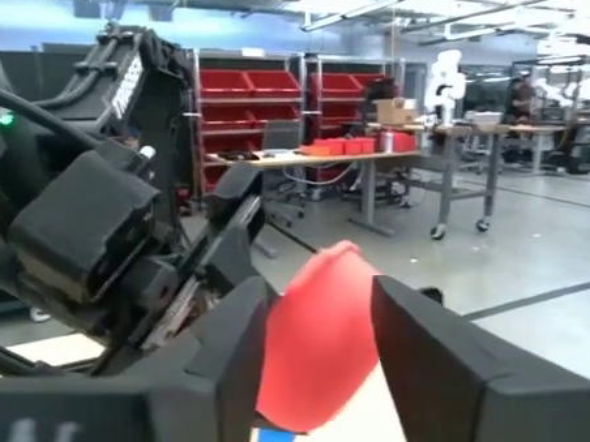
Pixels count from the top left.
Q: From the camera, how far is point [42, 367]?
A: Roughly 0.46 meters.
Q: Report the point-to-point distance between point [444, 408] and point [470, 235].
A: Roughly 3.79 meters.
Q: dist point [51, 20] to point [9, 373]?
A: Roughly 5.10 meters.
Q: What depth would a depth sensor at the camera report for point [51, 20]?
A: Roughly 4.35 meters.
Q: which one is more distant point [9, 373] or point [85, 12]
A: Point [85, 12].
Q: Can you estimate how far point [42, 367] is from point [216, 89]?
A: Roughly 3.81 meters.
Q: Estimate the camera's range to point [444, 408].
A: Roughly 0.07 meters.
Q: I'd like the distance from the camera to point [470, 235].
A: Roughly 3.58 meters.
